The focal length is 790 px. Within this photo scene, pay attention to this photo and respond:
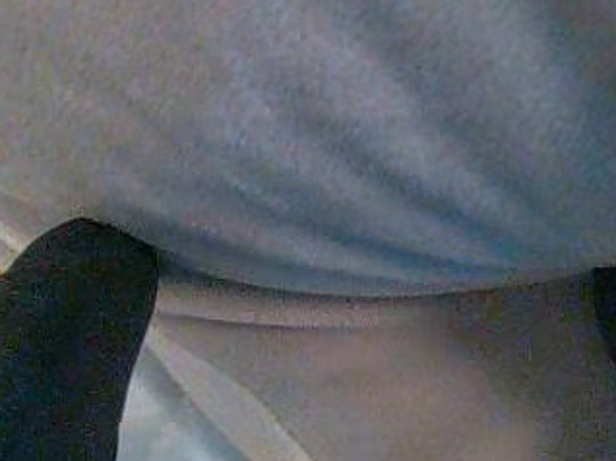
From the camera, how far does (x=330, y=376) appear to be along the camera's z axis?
0.108 metres

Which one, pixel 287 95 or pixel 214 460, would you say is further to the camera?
pixel 214 460

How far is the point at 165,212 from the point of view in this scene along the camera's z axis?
8.1 centimetres

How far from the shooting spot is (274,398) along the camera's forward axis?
11.0 cm

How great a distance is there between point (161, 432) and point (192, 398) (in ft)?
0.041

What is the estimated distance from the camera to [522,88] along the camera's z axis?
0.061 m

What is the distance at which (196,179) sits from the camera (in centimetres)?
7.4

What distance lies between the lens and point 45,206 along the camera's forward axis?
89mm

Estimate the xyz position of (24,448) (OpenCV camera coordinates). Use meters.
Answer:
(-0.023, 0.017, 0.064)

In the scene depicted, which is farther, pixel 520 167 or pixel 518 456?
pixel 518 456

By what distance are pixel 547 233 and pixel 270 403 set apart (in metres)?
0.052

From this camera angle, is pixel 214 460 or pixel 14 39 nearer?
pixel 14 39

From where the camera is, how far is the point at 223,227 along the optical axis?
0.080 meters

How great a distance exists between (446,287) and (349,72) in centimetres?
3.6

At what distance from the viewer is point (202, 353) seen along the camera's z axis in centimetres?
11.1

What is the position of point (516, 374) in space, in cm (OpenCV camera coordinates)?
(2.7, 1.8, 10.2)

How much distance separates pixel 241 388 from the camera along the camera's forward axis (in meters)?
0.111

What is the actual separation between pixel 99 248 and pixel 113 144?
13 mm

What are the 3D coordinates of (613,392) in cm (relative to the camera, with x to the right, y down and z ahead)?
(3.7, 2.0, 9.7)

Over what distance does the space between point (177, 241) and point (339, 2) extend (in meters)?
0.037

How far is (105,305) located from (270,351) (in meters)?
0.036
